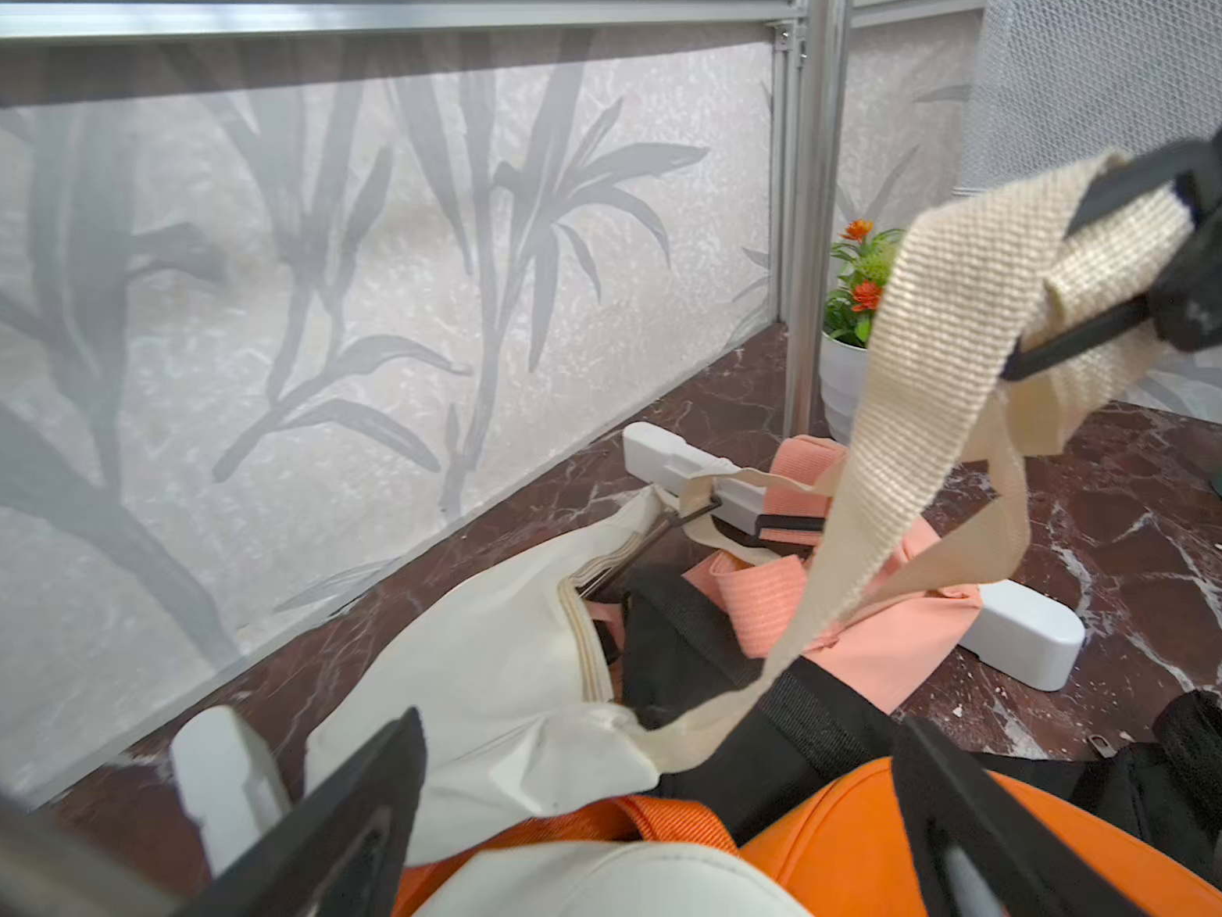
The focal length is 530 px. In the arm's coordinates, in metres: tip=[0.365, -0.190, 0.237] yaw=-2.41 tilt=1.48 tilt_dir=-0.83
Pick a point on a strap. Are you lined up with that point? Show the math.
Strap: at (951, 321)
Where the gripper would land if lowered straight down: below the picture
Error right in the picture ≈ 0.060 m
Error up in the picture ≈ 0.037 m
Picture right, in the arm's axes = (cos(yaw), sin(yaw)) = (cos(-2.41), sin(-2.41)) = (-0.744, -0.668)
Picture up, in the arm's axes = (-sin(yaw), cos(yaw)) = (0.668, -0.744)
Move = error right × picture right + error up × picture up = 0.060 × (-0.744, -0.668) + 0.037 × (0.668, -0.744) = (-0.020, -0.068) m
Target = tip + move = (0.365, -0.190) + (-0.020, -0.068) = (0.345, -0.258) m
Length of the move = √((-0.020)² + (-0.068)²) = 0.071 m
Lined up (within 0.02 m)? 0.071 ≥ 0.02, so no
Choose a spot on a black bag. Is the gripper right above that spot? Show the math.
Black bag: at (691, 653)
Where the gripper would land if lowered straight down: below the picture
Error right in the picture ≈ 0.001 m
Error up in the picture ≈ 0.125 m
Picture right, in the arm's axes = (cos(yaw), sin(yaw)) = (cos(-2.41), sin(-2.41)) = (-0.744, -0.668)
Picture up, in the arm's axes = (-sin(yaw), cos(yaw)) = (0.668, -0.744)
Move = error right × picture right + error up × picture up = 0.001 × (-0.744, -0.668) + 0.125 × (0.668, -0.744) = (0.083, -0.094) m
Target = tip + move = (0.365, -0.190) + (0.083, -0.094) = (0.448, -0.284) m
Length of the move = √(0.083² + (-0.094)²) = 0.125 m
Lined up (within 0.02 m)? 0.125 ≥ 0.02, so no
